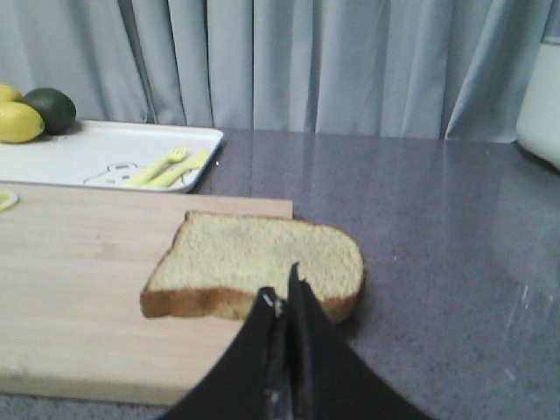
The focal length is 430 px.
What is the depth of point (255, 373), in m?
0.073
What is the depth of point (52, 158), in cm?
56.9
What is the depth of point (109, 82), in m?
0.765
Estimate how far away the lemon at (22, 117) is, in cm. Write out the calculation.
Real size ≈ 5.3 cm
Edge pixels: (22, 103), (22, 142)
Size in pixels = 142 − 103 = 39 px
Distance from the camera = focal length × real size ÷ size in pixels = 430 × 5.3 ÷ 39 = 58.4 cm
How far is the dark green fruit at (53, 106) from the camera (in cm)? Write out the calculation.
Real size ≈ 5.0 cm
Edge pixels: (41, 116), (67, 96)
Size in pixels = √((67 − 41)² + (116 − 96)²) = 33 px
Distance from the camera = focal length × real size ÷ size in pixels = 430 × 5.0 ÷ 33 = 65.2 cm
